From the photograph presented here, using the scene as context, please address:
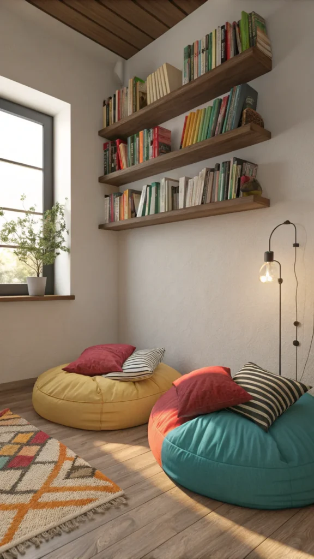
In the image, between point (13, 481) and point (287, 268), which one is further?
point (287, 268)

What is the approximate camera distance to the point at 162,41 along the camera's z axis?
3332mm

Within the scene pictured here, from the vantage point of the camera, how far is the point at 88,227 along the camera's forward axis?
139 inches

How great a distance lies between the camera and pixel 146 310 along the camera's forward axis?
3451 mm

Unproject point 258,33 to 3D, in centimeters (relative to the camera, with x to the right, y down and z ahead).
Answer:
(66, -160, 237)

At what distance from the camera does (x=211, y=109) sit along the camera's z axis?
2621 millimetres

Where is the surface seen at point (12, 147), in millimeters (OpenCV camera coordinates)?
(-1367, -1244, 3445)

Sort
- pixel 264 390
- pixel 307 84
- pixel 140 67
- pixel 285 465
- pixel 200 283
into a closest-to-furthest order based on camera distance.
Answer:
pixel 285 465 → pixel 264 390 → pixel 307 84 → pixel 200 283 → pixel 140 67

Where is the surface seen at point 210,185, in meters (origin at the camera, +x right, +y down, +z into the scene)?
(0.38, -0.67, 2.60)

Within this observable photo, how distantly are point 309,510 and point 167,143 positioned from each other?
8.73ft

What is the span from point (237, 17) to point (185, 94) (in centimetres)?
67

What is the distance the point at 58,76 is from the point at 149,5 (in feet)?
3.28

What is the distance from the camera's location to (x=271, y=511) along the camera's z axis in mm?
1481

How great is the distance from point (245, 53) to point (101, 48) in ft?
6.01

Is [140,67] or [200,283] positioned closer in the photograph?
[200,283]

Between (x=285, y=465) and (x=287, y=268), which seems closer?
(x=285, y=465)

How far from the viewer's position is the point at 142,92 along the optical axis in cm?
325

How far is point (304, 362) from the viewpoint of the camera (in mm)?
2277

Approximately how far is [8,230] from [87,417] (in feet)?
5.74

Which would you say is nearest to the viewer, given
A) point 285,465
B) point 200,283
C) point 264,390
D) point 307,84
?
point 285,465

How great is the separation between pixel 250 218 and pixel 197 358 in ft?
3.88

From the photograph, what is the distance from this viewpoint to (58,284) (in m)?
3.59

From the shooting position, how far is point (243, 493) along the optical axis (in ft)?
4.87
